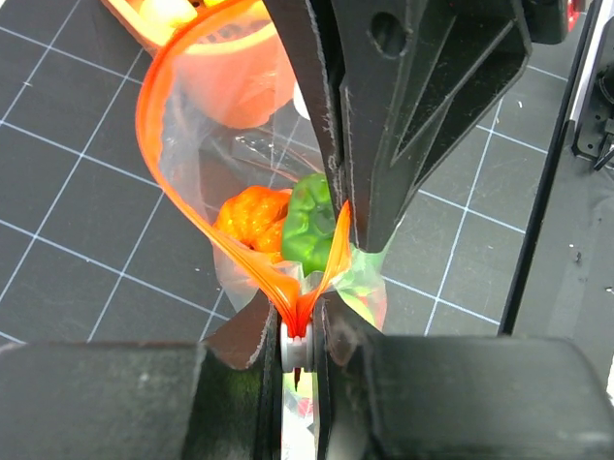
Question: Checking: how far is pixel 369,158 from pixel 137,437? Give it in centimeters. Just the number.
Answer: 8.7

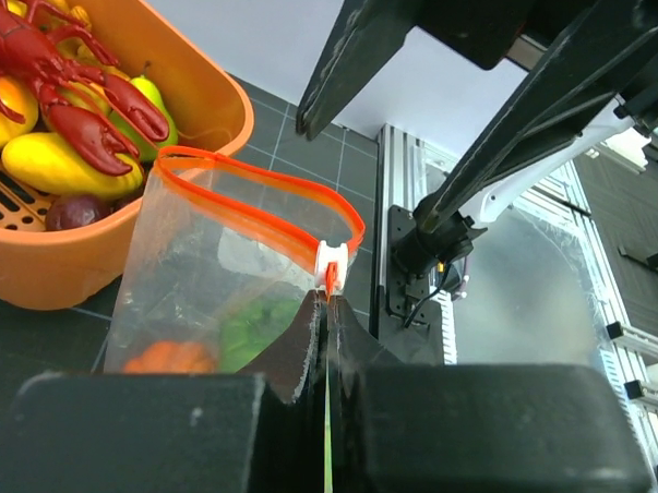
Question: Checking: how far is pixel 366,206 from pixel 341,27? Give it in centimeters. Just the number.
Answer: 55.4

